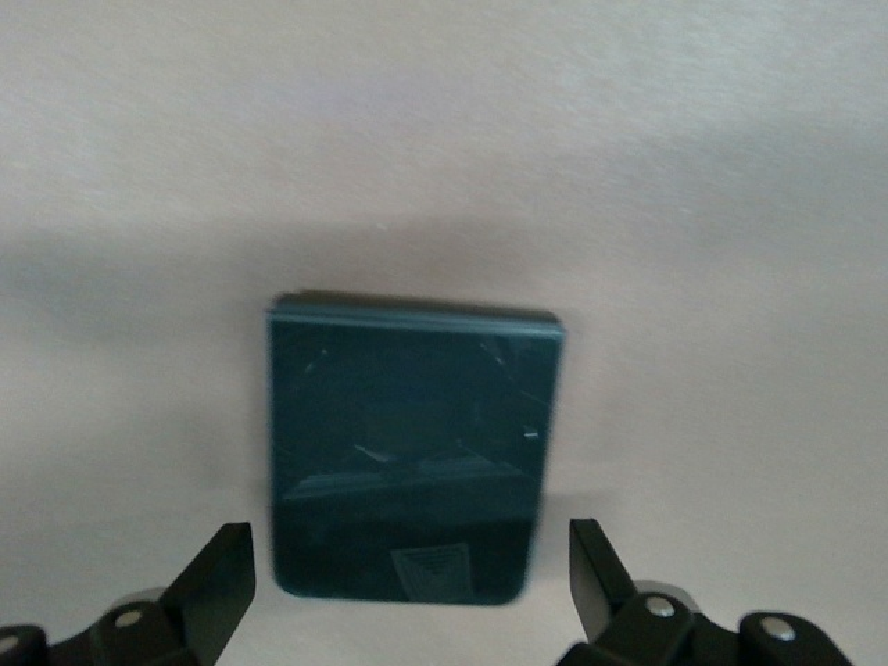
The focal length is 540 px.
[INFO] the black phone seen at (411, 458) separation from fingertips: 0.040 m
